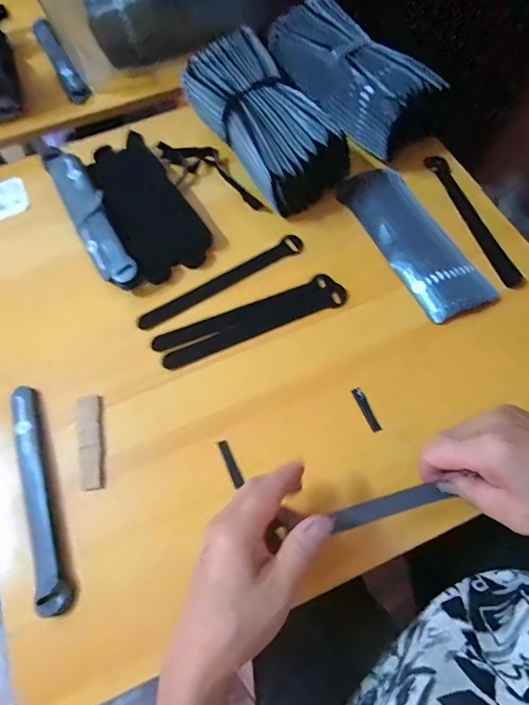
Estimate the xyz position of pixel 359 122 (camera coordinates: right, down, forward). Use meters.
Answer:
(0.110, -0.265, 0.492)

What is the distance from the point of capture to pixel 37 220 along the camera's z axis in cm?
53.3

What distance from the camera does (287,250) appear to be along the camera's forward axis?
18.74 inches

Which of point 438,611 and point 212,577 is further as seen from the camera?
point 438,611

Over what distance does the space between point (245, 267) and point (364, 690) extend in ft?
1.31

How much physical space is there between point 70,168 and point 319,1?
0.36 metres

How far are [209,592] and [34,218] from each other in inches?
19.39

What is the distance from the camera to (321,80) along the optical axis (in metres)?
0.51

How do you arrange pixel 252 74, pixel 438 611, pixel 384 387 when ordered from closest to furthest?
pixel 438 611 → pixel 384 387 → pixel 252 74

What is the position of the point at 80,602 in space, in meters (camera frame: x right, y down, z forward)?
(-0.148, 0.202, 0.344)

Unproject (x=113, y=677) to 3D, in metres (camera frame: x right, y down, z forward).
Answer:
(-0.117, 0.251, 0.329)

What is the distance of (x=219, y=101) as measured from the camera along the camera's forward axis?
480 mm

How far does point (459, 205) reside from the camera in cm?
49.2

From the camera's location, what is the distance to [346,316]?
0.44 metres

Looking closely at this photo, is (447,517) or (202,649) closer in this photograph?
(202,649)

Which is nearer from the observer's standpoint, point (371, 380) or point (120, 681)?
point (120, 681)

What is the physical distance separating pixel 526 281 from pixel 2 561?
55.8 centimetres

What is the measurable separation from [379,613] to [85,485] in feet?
1.17

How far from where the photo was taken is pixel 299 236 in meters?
0.48

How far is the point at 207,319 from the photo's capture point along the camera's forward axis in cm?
44.5

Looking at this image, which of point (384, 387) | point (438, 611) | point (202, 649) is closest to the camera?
point (202, 649)

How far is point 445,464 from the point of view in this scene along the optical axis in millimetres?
276

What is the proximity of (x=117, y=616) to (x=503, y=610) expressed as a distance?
0.29 meters
